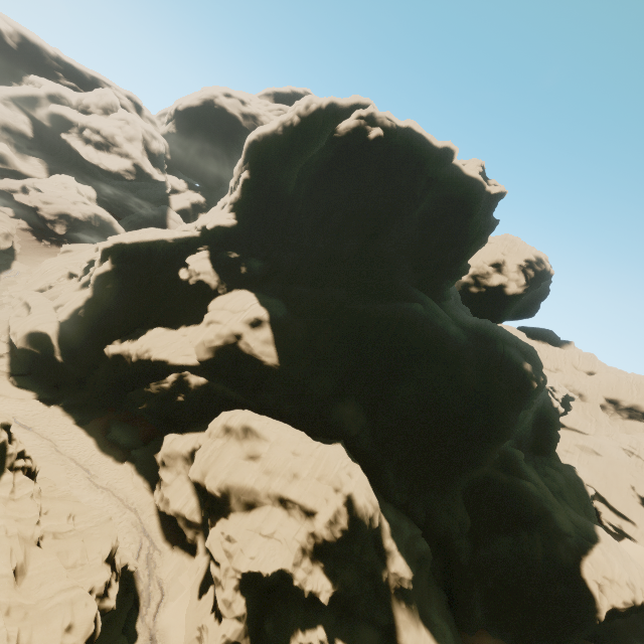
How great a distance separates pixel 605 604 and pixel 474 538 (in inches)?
419

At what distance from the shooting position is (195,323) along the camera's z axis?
112 ft

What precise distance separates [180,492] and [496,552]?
30799 mm

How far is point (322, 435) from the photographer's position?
33156mm

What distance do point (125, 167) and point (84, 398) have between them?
64.7m

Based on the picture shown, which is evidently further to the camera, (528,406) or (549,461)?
(549,461)

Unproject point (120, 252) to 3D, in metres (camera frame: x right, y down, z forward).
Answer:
(-22.44, -7.78, 35.81)

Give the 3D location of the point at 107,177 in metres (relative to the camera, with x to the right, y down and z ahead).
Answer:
(-52.42, -35.23, 78.56)

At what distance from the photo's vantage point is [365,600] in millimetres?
22484

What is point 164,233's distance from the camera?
35.8m

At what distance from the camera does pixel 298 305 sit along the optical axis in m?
37.7

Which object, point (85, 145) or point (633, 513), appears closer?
point (633, 513)

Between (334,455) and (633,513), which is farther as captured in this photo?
(633,513)

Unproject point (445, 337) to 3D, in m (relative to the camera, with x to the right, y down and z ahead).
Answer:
(14.63, 1.85, 38.22)

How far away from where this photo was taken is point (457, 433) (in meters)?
32.7

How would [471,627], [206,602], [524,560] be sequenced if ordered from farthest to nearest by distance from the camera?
[524,560] → [471,627] → [206,602]

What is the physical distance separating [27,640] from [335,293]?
34322 millimetres

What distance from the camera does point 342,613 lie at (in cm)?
2161

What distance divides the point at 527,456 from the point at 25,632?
53.2 meters

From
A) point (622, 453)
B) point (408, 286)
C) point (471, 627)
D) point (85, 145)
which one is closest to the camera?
point (471, 627)

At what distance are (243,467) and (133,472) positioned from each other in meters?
13.6

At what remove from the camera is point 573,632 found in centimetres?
2808

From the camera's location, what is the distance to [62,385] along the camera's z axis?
114ft
